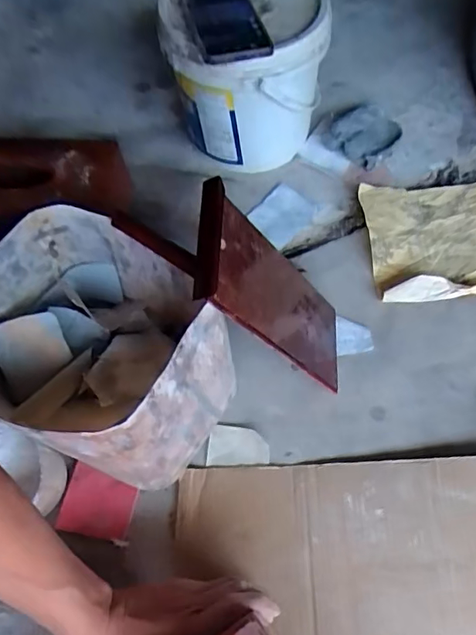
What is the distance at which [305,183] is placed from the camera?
2.374 feet

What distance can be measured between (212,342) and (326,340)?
197 mm

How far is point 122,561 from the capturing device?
20.47 inches

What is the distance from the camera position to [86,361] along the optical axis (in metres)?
0.504

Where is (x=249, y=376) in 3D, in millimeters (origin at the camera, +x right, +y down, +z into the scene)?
(14, 72, 621)

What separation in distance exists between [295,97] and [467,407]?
0.419 metres

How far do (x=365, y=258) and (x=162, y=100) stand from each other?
0.411m

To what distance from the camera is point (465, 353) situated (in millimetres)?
594

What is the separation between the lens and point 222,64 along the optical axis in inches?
22.42

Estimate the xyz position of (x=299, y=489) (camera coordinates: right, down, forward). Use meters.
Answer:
(0.065, 0.182, 0.527)

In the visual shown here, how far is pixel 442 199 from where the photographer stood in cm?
70.8

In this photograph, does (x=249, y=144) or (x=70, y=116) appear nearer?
(x=249, y=144)

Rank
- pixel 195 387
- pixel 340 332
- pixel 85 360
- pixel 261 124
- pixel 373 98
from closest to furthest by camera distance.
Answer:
pixel 195 387, pixel 85 360, pixel 340 332, pixel 261 124, pixel 373 98

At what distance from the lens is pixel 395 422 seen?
0.566m

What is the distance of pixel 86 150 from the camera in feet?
2.132

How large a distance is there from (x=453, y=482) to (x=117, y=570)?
1.186ft

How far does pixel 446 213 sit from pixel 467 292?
5.19 inches

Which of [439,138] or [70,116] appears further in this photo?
[70,116]

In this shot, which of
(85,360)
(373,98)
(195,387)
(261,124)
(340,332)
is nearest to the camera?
(195,387)

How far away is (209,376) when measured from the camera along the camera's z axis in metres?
0.481

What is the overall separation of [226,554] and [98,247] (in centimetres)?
34.1

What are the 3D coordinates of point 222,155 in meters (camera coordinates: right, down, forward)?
(-0.019, -0.223, 0.748)

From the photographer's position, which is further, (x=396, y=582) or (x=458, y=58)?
(x=458, y=58)
